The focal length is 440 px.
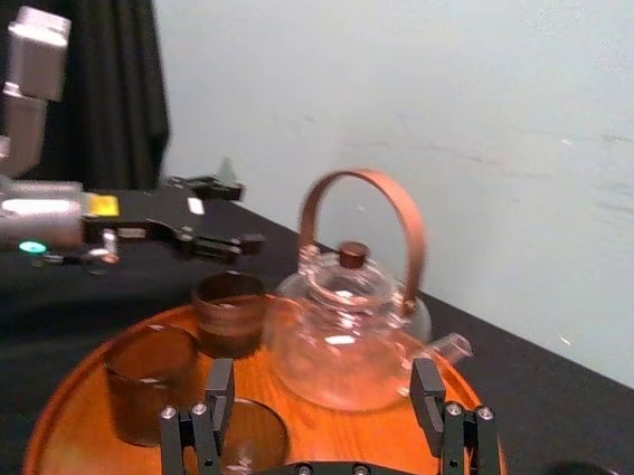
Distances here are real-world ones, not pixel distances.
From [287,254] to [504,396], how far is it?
1.164 feet

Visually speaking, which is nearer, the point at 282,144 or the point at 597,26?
the point at 597,26

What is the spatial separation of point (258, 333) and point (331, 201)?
12.36 inches

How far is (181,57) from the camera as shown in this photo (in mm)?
910

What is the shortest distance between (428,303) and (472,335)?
7.5cm

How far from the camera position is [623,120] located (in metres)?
0.390

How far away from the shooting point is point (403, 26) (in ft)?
1.727

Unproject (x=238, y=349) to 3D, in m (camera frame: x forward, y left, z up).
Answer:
(0.403, 0.072, -0.103)

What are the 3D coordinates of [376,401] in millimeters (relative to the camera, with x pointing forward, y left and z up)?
(343, -46, -128)

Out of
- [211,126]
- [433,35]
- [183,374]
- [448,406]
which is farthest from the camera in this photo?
[211,126]

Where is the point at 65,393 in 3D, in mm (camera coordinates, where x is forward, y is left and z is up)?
(335, 196, -122)

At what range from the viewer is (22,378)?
0.368 m

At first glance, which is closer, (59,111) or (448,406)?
(448,406)

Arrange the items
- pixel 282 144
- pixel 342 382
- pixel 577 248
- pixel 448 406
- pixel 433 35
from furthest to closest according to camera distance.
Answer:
pixel 282 144
pixel 433 35
pixel 577 248
pixel 342 382
pixel 448 406

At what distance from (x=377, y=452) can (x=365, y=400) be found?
3.7 centimetres

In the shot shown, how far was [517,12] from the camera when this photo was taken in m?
0.433

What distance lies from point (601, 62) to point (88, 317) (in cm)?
55.6

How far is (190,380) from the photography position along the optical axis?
12.41 inches

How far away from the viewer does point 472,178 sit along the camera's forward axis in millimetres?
503

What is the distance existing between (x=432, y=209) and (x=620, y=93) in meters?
0.223

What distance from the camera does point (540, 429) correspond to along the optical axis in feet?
1.169

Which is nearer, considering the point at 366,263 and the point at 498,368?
the point at 366,263

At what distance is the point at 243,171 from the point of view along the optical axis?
834mm
